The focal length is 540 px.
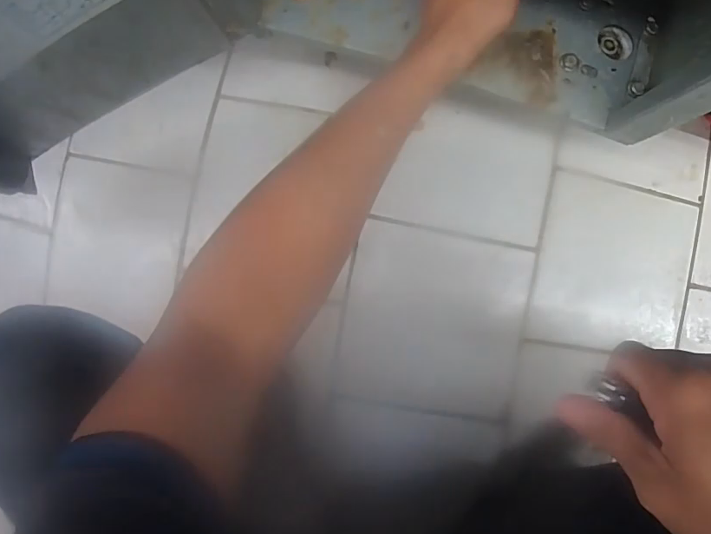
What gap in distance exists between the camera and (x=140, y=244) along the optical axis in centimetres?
62.0

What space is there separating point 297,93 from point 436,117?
163mm

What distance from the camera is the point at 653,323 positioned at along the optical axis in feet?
1.859

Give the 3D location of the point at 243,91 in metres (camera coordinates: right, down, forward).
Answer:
(-0.141, -0.198, 0.597)

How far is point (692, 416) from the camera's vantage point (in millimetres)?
171

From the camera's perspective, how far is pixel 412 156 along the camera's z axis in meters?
0.588

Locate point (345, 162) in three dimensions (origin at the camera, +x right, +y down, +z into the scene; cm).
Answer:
(-0.7, -6.0, 30.9)

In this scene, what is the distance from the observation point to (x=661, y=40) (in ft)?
1.299

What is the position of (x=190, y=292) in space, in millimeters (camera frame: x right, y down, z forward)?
(-91, 14, 280)

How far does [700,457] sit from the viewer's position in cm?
16.2

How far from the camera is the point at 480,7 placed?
1.068 ft

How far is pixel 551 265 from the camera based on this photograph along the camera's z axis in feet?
1.908

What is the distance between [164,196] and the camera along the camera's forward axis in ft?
2.011
